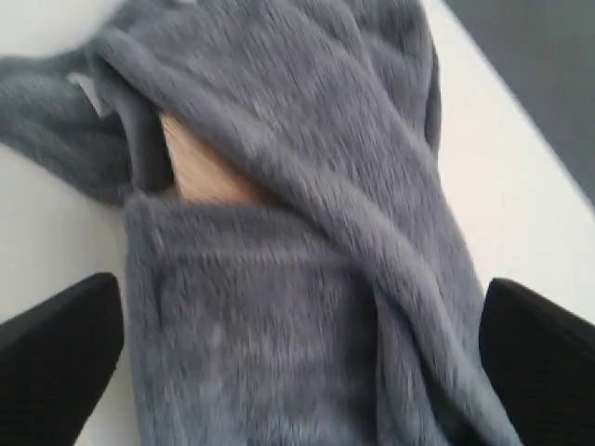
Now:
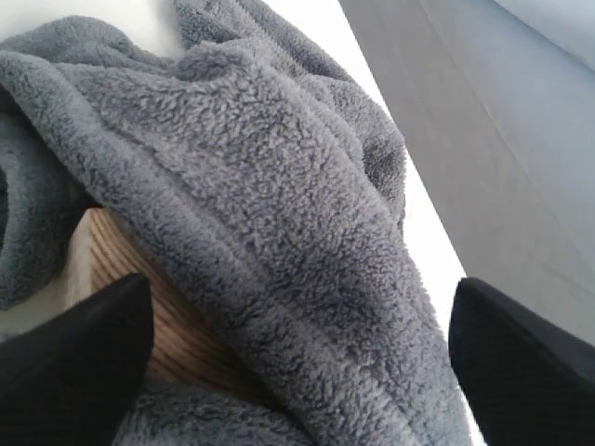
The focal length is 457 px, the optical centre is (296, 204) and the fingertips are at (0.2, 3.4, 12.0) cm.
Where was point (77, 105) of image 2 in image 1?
[141, 52]
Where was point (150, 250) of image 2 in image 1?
[198, 130]
